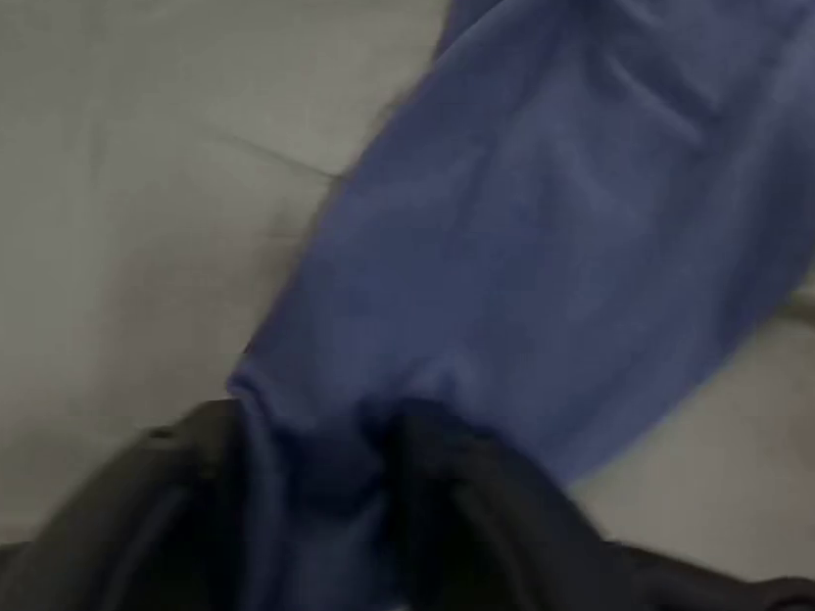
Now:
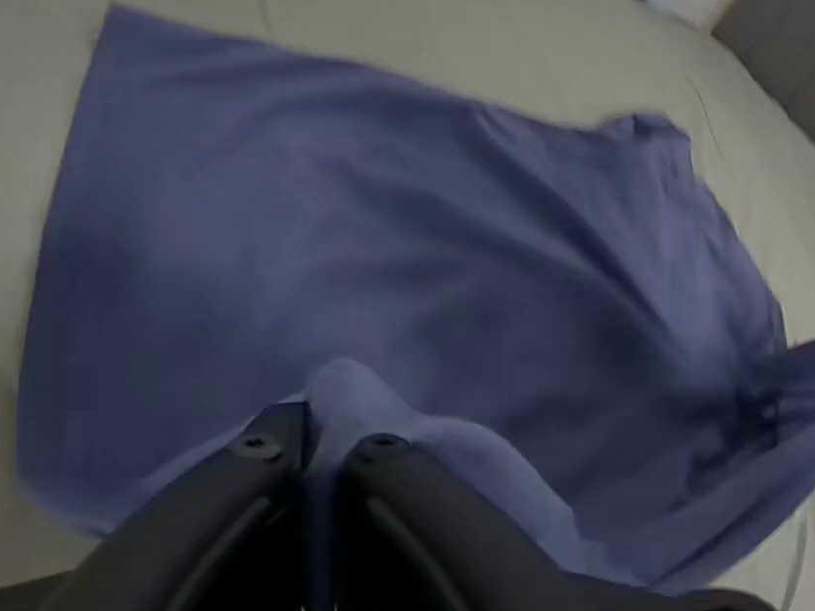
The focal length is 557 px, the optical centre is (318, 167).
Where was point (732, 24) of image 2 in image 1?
out of view
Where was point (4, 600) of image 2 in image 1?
on the gripper
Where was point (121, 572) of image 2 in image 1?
on the gripper
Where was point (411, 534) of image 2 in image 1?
on the gripper
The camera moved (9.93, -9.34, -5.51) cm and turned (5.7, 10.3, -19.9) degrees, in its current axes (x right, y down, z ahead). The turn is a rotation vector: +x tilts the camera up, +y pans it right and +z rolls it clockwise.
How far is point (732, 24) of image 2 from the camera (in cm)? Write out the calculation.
Same point in image 1: out of view, so can't triangulate
Depth by eye ≈ 108.2 cm
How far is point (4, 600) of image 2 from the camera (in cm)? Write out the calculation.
Same point in image 1: it moves with the camera, so can't triangulate
Depth by eye ≈ 5.1 cm
